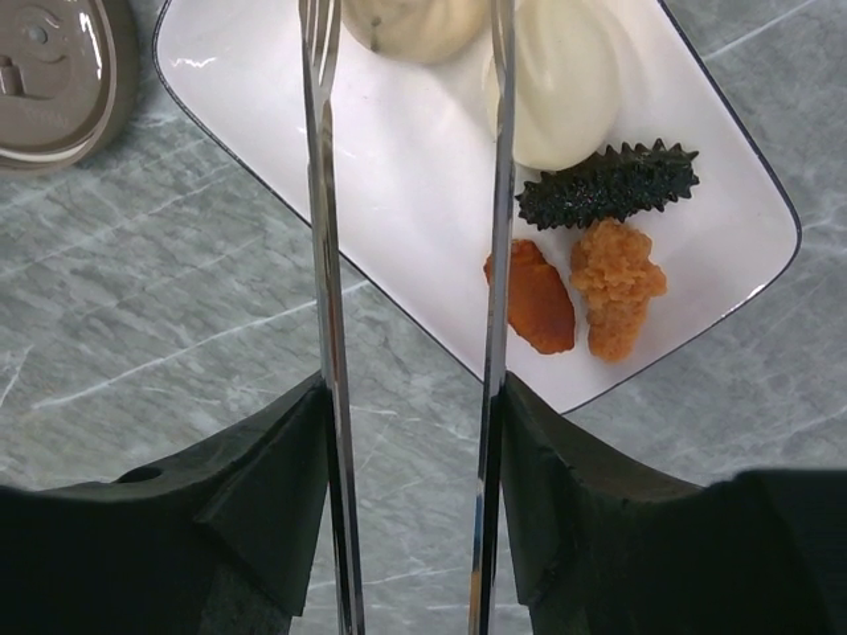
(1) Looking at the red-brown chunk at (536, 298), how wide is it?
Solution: I'd put it at 2.8 centimeters.
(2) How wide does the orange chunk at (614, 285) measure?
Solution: 3.5 centimeters, roughly.
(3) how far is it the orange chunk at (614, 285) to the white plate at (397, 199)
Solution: ~10.2 centimeters
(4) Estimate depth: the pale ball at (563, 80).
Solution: About 17.7 centimeters.
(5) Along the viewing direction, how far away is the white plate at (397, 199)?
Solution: Around 23.7 centimeters.
